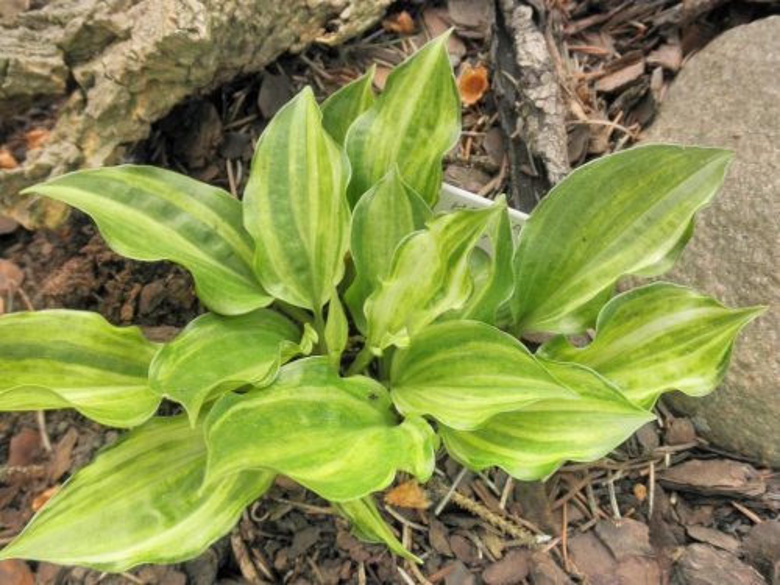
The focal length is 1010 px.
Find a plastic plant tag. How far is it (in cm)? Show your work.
Position in the image: (475, 202)
Endpoints: (439, 194), (521, 228)
Size in pixels = sqrt((521 - 439)^2 + (228 - 194)^2) = 89 px
Physical size ≈ 4.5 cm
Depth = focal length * physical size / size in pixels = 1010 * 4.5 / 89 = 51.1 cm
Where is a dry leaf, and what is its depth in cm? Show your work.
Position in the image: (409, 496)
Endpoints: (387, 495), (429, 498)
Size in pixels = sqrt((429 - 387)^2 + (498 - 495)^2) = 42 px
Physical size ≈ 2.1 cm
Depth = focal length * physical size / size in pixels = 1010 * 2.1 / 42 = 50.5 cm
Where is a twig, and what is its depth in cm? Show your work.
Position in the image: (493, 518)
Endpoints: (440, 489), (542, 542)
Size in pixels = sqrt((542 - 440)^2 + (542 - 489)^2) = 115 px
Physical size ≈ 5.7 cm
Depth = focal length * physical size / size in pixels = 1010 * 5.7 / 115 = 50.1 cm
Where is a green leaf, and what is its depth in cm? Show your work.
Position in the image: (169, 226)
Endpoints: (60, 177), (269, 298)
Size in pixels = sqrt((269 - 60)^2 + (298 - 177)^2) = 241 px
Physical size ≈ 11.4 cm
Depth = focal length * physical size / size in pixels = 1010 * 11.4 / 241 = 47.8 cm
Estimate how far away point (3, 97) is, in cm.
51.3
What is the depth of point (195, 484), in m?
0.46
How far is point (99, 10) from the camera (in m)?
0.50
